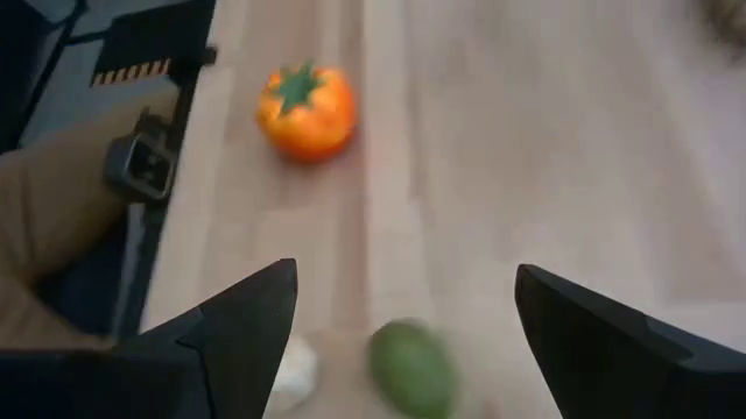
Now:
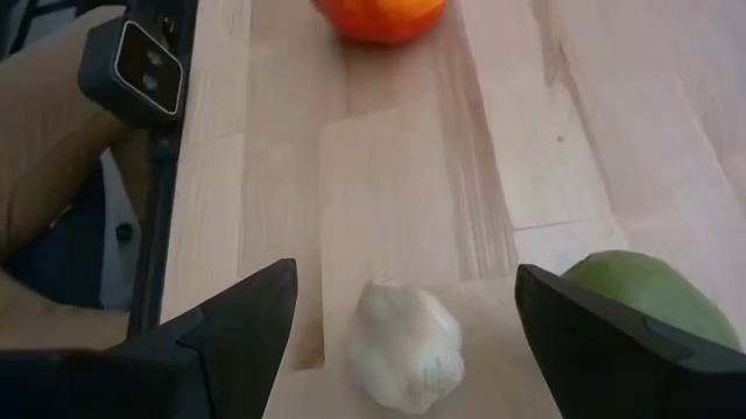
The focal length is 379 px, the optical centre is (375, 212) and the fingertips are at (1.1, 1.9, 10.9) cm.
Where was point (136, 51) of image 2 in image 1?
[140, 156]
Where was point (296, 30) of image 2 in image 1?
[253, 145]
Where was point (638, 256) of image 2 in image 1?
[412, 329]
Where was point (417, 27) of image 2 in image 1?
[330, 153]
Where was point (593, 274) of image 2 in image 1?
[380, 339]
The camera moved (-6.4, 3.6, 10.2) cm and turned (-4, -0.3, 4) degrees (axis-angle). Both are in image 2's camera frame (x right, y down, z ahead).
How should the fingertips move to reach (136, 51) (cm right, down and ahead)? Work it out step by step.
In image 1: (140, 156)
Lens distortion: small
Corrected for the turn = (140, 156) rotated by (4, 0.3, -4) degrees = (136, 146)
Disparity in y = 146 − 51 = 95 px
Pixels from centre = 146 − 212 = -66 px
Depth = (focal length × move down − pixels from centre × move ahead) / disparity = (379 × 3.6 − (-66) × 10.2) / 95 = (1364.4 − (-673.2)) / 95 = 2037.6 / 95 = 21.4 cm
Right of the camera ≈ -13.6 cm
Down from the camera ≈ -9.2 cm
Offset = (right, down, depth) − fingertips = (-13.6, -9.2, 21.4) − (1.1, 1.9, 10.9) = (-14.7, -11.1, 10.5) cm
Between the fingers? no
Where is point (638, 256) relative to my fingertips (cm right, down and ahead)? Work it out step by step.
In image 1: (412, 329)
Lens distortion: small
Corrected for the turn = (412, 329) rotated by (4, 0.3, -4) degrees = (420, 298)
Disparity in x = 420 − 638 = -218 px
Pixels from centre = 420 − 375 = 45 px
Depth = (focal length × move right − pixels from centre × move ahead) / disparity = (379 × (-6.4) − 45 × 10.2) / (-218) = (-2425.6 − 459) / (-218) = -2884.6 / (-218) = 13.2 cm
Right of the camera = (x − centre x) × depth / focal length = (638 − 375) × 13.2 / 379 = 9.2 cm
Down from the camera = (y − centre y) × depth / focal length = (256 − 212) × 13.2 / 379 = 1.5 cm
Offset = (right, down, depth) − fingertips = (9.2, 1.5, 13.2) − (1.1, 1.9, 10.9) = (8.1, -0.4, 2.3) cm
Between the fingers? no
